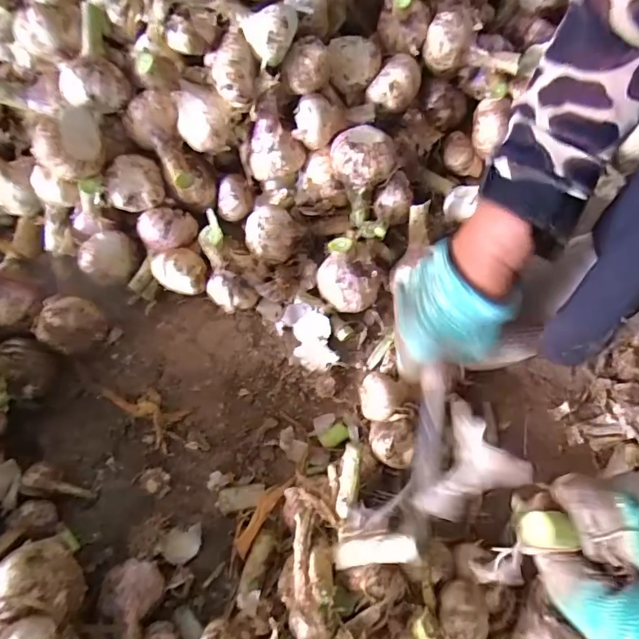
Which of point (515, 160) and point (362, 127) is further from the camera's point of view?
point (362, 127)

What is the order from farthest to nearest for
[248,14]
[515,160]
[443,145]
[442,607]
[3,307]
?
[443,145], [3,307], [248,14], [442,607], [515,160]

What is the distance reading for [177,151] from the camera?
1.383ft

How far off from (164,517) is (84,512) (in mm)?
76

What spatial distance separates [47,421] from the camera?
1.421 feet

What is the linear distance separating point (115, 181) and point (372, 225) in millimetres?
249

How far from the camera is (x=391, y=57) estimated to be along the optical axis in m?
0.431

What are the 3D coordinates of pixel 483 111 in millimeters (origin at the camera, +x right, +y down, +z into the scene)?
(162, -206, 441)

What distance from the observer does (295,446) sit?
43.4cm

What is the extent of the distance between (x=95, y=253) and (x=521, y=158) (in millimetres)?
373

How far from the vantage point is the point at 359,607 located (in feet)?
1.032

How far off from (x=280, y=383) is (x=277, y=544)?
0.475 feet

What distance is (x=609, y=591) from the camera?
18.6 centimetres

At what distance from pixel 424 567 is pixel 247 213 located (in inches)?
13.93

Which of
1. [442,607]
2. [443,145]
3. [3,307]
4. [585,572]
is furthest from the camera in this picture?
[443,145]

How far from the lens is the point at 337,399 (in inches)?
17.26

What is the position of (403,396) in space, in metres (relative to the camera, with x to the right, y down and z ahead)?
(0.073, 0.067, 0.391)

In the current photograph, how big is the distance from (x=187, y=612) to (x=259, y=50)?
0.468 meters

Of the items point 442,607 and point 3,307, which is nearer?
point 442,607

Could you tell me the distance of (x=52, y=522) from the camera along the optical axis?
15.26 inches

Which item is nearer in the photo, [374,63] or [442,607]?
[442,607]

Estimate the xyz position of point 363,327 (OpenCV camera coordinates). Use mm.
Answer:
(44, 8, 447)

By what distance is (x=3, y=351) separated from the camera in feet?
1.313
